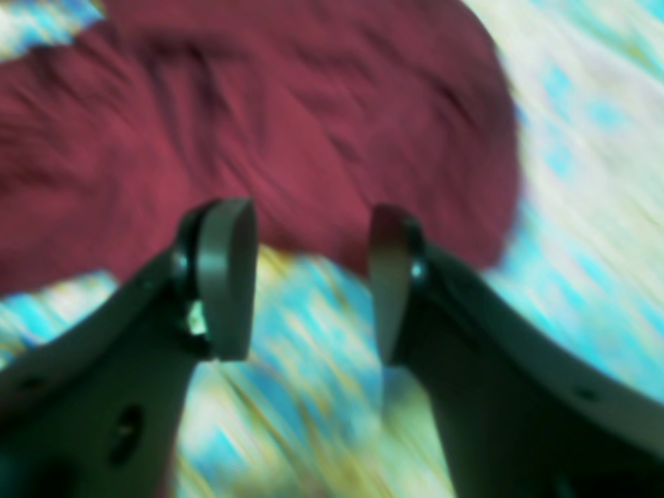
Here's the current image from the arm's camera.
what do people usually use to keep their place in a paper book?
a bookmark
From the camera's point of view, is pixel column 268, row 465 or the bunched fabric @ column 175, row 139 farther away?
The bunched fabric @ column 175, row 139
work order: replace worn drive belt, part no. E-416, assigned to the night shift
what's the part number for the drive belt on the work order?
the part number is E-416.
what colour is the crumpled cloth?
it's a dark red, like maroon.
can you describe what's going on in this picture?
a wrinkled piece of dark red cloth is lying on a surface with a blurry pattern of blue, white and yellow. two dark gripper fingers reach in from the bottom, with their tips close to the cloth's lower edge. the whole picture is pretty out of focus.
